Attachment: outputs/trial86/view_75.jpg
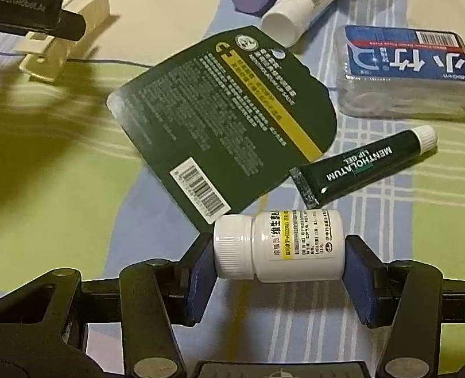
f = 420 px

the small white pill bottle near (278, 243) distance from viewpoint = 13.7 cm.
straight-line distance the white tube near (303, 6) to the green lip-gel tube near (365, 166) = 12.6 cm.
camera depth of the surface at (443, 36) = 23.3 cm.
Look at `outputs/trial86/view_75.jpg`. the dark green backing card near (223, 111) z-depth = 22.3 cm.
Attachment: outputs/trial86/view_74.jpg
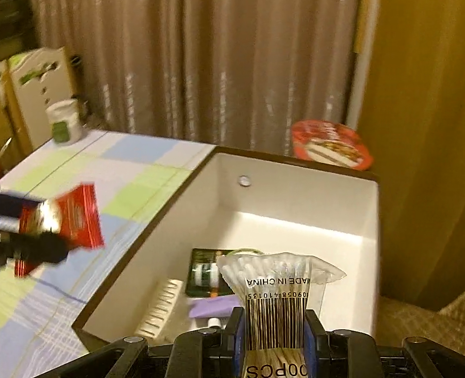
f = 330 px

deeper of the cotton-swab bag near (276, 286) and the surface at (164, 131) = The surface at (164, 131).
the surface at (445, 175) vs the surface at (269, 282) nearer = The surface at (269, 282).
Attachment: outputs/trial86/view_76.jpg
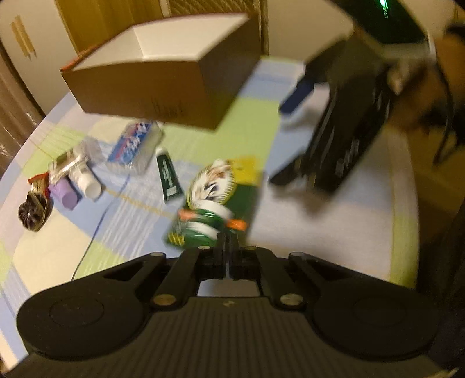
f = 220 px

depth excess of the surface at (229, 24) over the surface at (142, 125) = 6.7 cm.
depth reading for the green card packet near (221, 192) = 19.3 cm.
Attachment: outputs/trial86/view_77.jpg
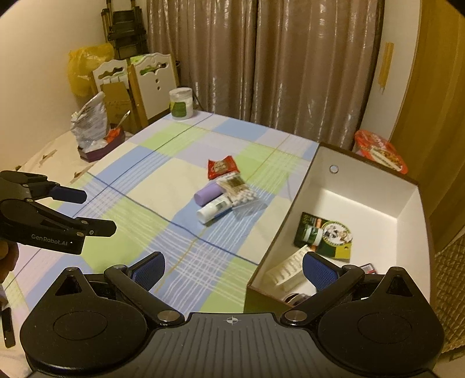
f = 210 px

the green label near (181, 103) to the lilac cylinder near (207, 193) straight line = 41.9 cm.
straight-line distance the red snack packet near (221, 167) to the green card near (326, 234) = 26.8 cm.
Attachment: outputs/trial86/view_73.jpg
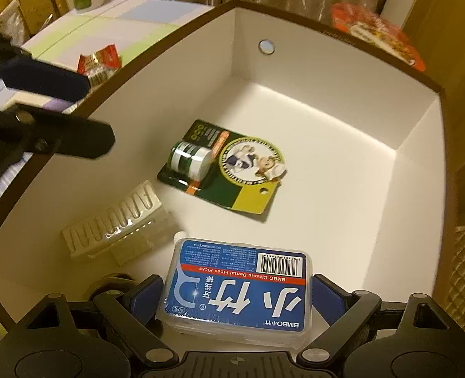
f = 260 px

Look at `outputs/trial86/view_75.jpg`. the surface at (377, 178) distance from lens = 21.7 cm.
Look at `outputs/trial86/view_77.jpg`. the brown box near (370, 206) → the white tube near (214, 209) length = 35.1 cm.
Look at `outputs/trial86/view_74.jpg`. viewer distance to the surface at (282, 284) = 13.0 cm.
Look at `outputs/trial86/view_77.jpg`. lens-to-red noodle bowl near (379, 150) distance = 44.7 cm.
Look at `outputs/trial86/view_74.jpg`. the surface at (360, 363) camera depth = 6.9 cm.
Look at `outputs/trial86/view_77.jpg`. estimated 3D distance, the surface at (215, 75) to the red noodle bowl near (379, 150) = 143.1 cm.
